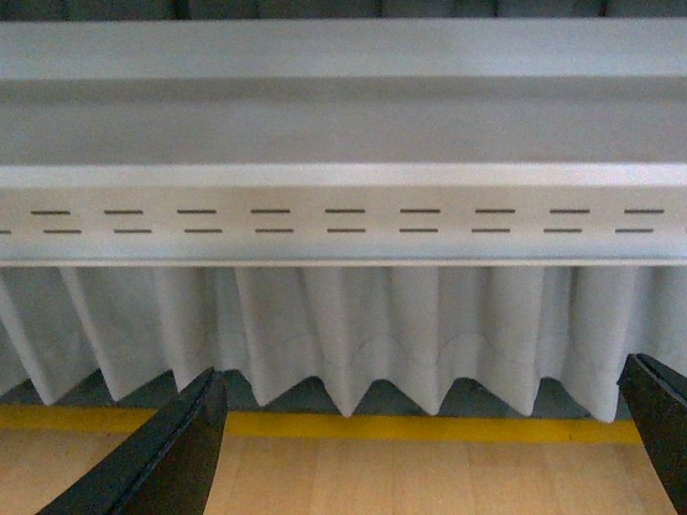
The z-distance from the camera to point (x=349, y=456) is 75 centimetres.
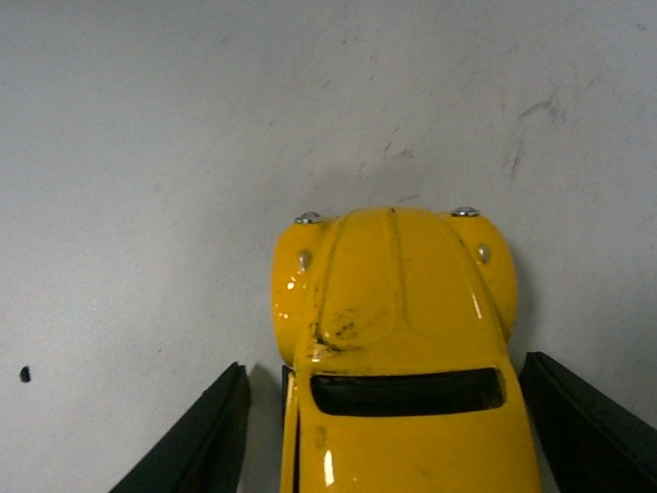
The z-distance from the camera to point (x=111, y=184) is 12 centimetres.
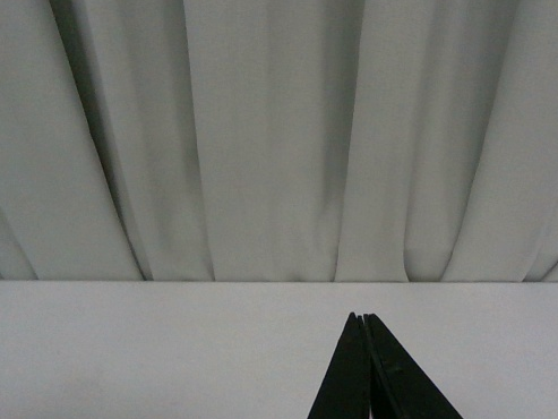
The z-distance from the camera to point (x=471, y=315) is 49 centimetres.
